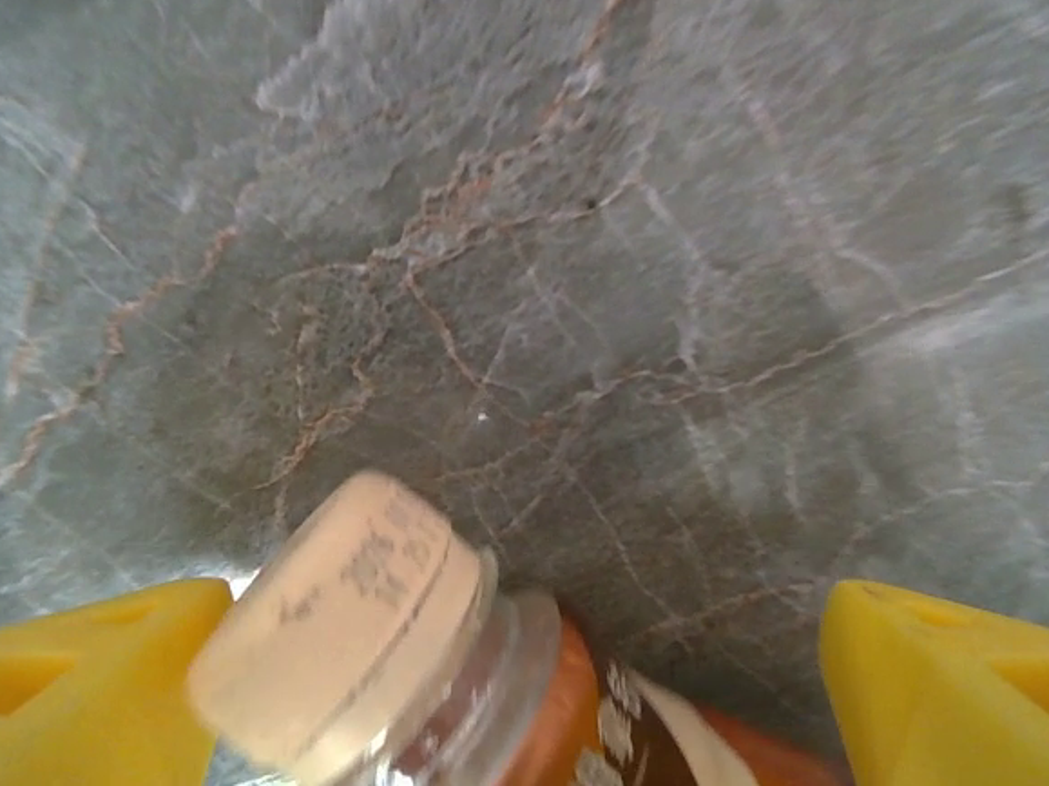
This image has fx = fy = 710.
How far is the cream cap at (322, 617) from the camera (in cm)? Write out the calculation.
True span: about 2.4 cm
Edges: (264, 569), (424, 702)
Span in pixels = sqrt((424 - 264)^2 + (702 - 569)^2) = 208 px
Depth = focal length * true span / span in pixels = 710 * 2.4 / 208 = 8.2 cm
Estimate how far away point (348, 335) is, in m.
0.088
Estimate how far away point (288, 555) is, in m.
0.082
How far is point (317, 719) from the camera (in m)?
0.073
